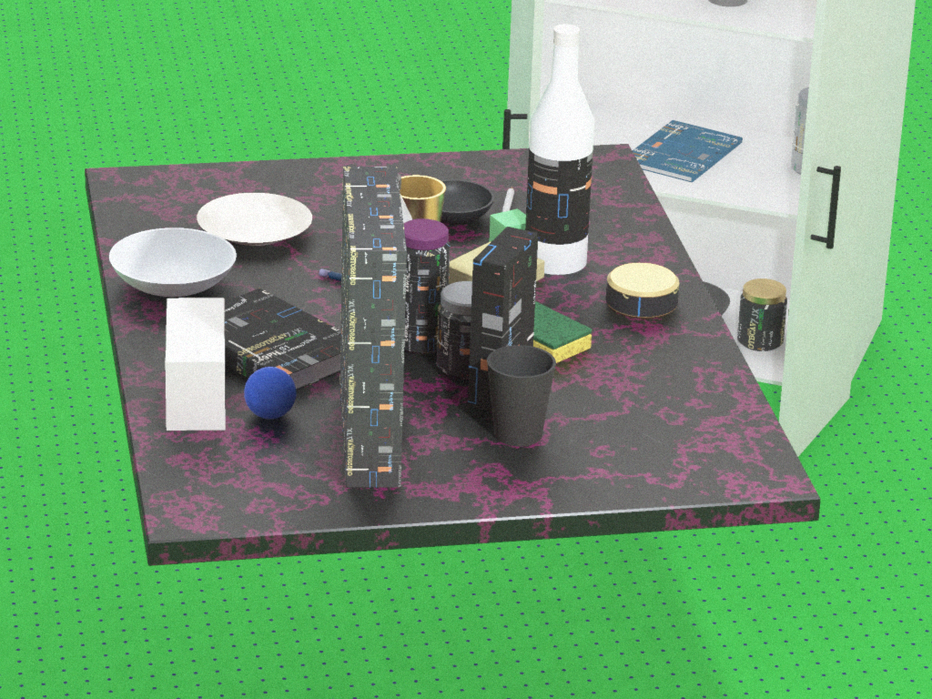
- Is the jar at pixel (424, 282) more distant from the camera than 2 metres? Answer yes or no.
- yes
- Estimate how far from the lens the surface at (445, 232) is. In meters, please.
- about 3.48 metres
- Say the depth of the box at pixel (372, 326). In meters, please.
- about 3.18 metres
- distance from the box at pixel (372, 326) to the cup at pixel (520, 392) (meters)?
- about 0.22 metres
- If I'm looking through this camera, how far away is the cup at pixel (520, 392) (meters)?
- about 3.32 metres
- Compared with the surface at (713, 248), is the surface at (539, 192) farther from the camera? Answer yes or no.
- no
